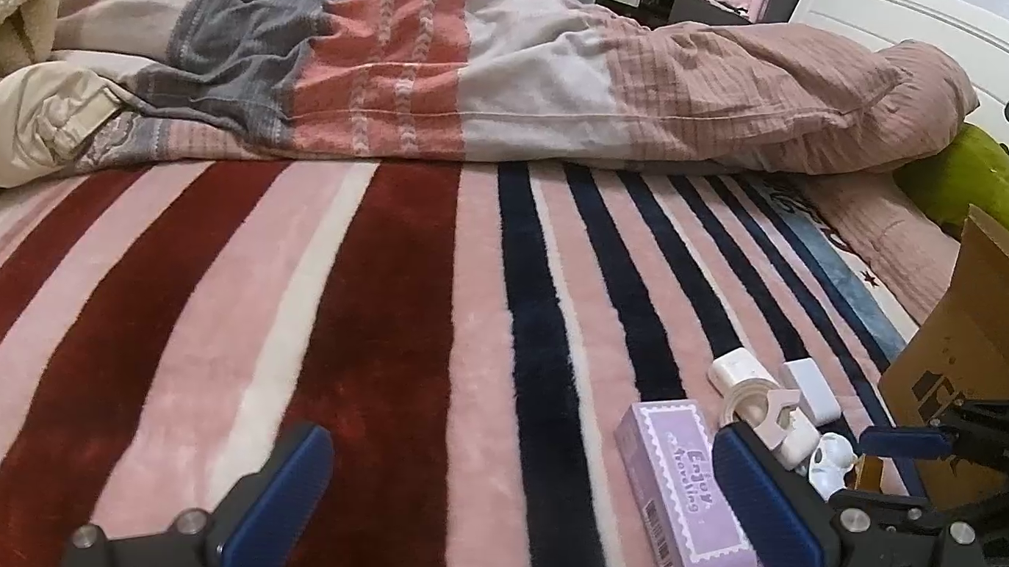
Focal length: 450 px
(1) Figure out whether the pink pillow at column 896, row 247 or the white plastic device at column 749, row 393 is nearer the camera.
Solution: white plastic device
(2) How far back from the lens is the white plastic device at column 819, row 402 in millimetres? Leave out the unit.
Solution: 250
